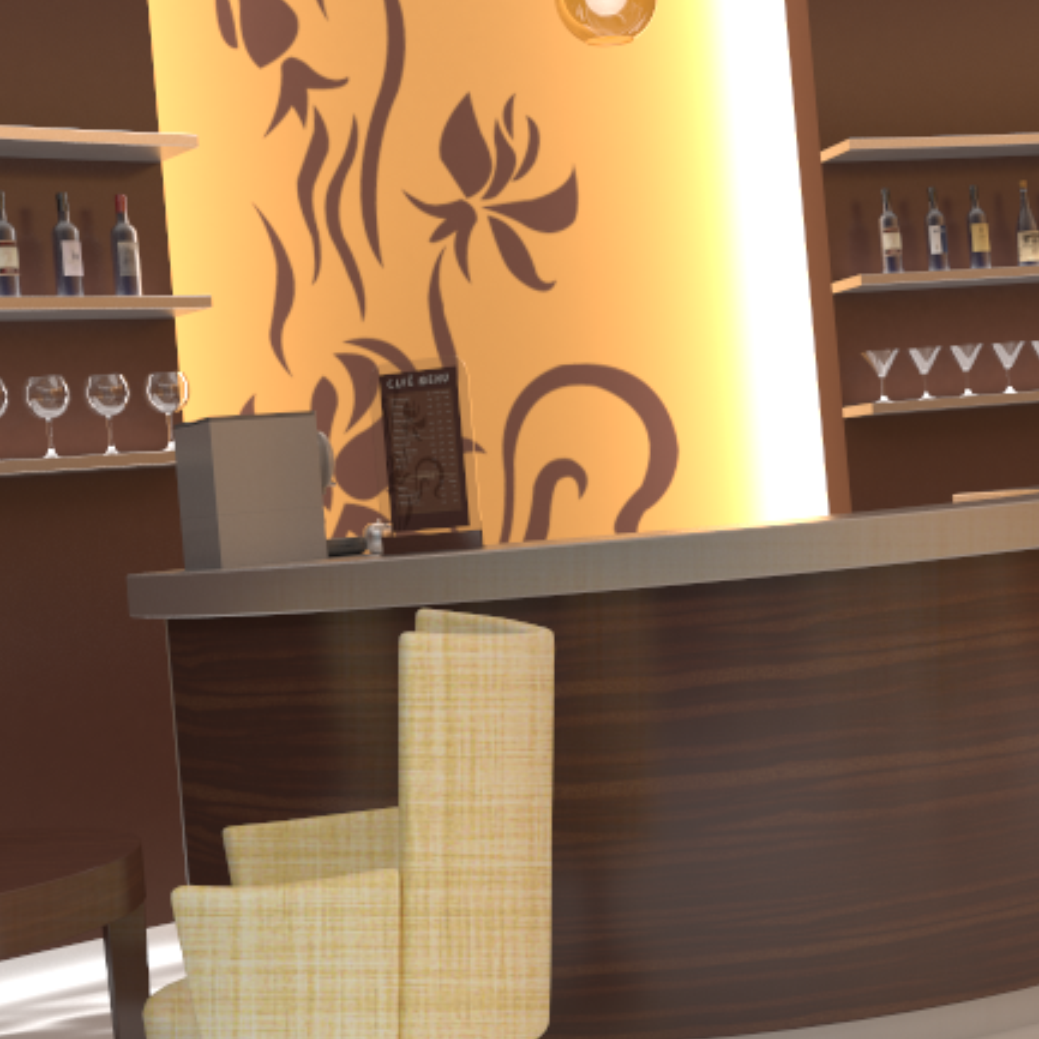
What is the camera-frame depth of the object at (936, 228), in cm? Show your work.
Opposite edges: (933, 186), (939, 271)
True span parallel to the image plane ≈ 28.8 cm
Span in pixels = √((939 − 933)² + (271 − 186)²) = 85 px
Focal length ≈ 2130 px
Depth = focal length × true span ÷ span in pixels = 2130 × 28.8 ÷ 85 = 721.7 cm
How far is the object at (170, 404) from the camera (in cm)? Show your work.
Opposite edges: (166, 371), (166, 448)
True span parallel to the image plane ≈ 21.5 cm
Span in pixels = 448 − 371 = 77 px
Depth = focal length × true span ÷ span in pixels = 2130 × 21.5 ÷ 77 = 594.7 cm
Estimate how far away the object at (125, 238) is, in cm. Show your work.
Opposite edges: (120, 194), (128, 296)
True span parallel to the image plane ≈ 28.2 cm
Span in pixels = √((128 − 120)² + (296 − 194)²) = 102 px
Depth = focal length × true span ÷ span in pixels = 2130 × 28.2 ÷ 102 = 588.9 cm
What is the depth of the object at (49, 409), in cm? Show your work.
Opposite edges: (27, 379), (56, 456)
True span parallel to the image plane ≈ 21.9 cm
Span in pixels = √((56 − 27)² + (456 − 379)²) = 82 px
Depth = focal length × true span ÷ span in pixels = 2130 × 21.9 ÷ 82 = 568.9 cm
